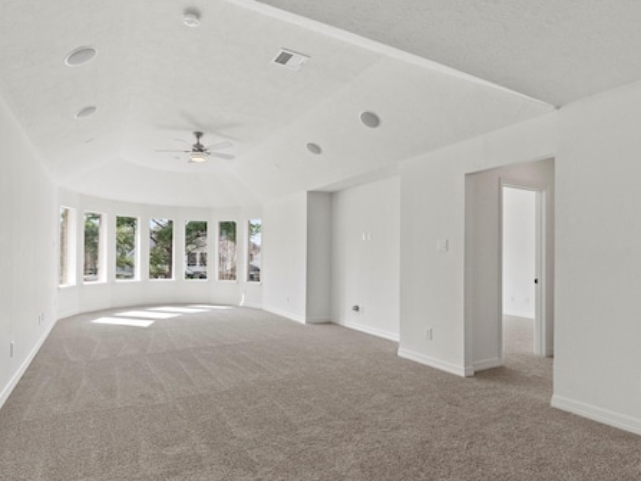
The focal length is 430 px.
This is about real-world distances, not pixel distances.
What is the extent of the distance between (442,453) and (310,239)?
5402 millimetres

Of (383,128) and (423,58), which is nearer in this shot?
(423,58)

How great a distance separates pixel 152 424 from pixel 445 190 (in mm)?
3664

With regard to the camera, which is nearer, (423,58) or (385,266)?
(423,58)

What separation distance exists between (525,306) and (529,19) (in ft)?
25.4

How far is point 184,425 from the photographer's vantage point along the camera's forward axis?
3.00m

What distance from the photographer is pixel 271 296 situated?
362 inches

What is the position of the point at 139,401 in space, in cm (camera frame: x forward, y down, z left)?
(346, 133, 150)

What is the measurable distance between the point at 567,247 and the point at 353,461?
7.92ft

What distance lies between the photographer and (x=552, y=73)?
3074mm

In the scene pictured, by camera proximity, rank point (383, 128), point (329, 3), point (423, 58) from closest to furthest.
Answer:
point (329, 3) < point (423, 58) < point (383, 128)

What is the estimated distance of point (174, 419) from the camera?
310 centimetres

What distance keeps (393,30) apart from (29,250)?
4418 mm

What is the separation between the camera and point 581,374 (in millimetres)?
3479

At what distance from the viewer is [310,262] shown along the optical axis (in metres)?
7.85

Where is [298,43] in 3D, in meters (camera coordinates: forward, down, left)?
(3.56, -1.61, 0.18)

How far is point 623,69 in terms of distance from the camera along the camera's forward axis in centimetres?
303

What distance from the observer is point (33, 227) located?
16.2 ft

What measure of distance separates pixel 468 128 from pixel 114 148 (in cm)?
539

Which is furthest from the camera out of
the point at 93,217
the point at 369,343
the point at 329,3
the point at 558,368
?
the point at 93,217

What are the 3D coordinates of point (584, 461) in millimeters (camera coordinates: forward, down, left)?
(2653, 1309, -1554)

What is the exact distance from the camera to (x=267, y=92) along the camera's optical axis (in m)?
4.67

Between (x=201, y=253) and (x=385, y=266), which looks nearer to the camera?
(x=385, y=266)
